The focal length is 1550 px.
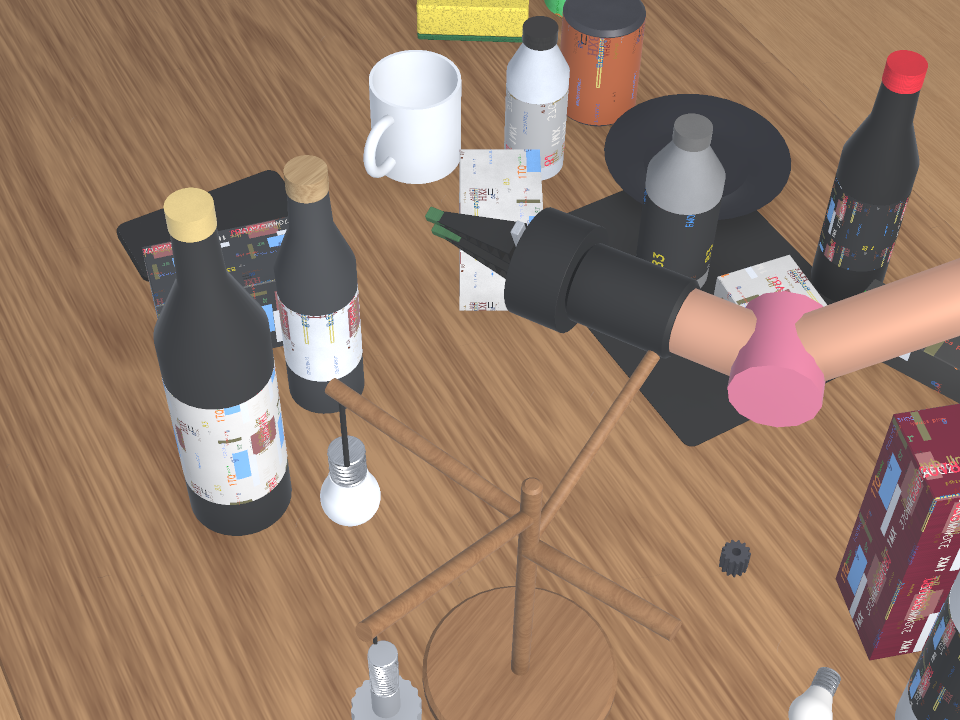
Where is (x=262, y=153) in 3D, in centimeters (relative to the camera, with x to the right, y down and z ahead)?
(-19.8, -18.8, 140.4)

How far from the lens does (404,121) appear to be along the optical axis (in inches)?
52.20

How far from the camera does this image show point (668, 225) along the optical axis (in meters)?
1.24

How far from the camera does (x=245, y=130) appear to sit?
1424 mm

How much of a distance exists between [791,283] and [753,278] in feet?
0.10

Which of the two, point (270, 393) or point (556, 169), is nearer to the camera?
point (270, 393)

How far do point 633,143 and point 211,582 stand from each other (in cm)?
56.8

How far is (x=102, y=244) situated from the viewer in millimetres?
1327

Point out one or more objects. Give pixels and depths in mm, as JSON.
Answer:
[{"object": "bottle", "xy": [872, 185], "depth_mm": 1191}]

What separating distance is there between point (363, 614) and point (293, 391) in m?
0.20

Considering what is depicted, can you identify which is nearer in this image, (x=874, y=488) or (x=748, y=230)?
(x=874, y=488)

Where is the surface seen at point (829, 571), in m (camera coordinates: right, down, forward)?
(0.254, 0.154, 1.124)

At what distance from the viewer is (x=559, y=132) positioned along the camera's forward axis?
1.35 meters

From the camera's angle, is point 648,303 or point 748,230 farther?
point 748,230

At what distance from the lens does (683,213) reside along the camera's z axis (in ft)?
4.01

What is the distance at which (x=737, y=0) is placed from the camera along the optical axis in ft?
9.49

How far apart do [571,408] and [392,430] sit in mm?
303

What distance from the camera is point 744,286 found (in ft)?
4.15
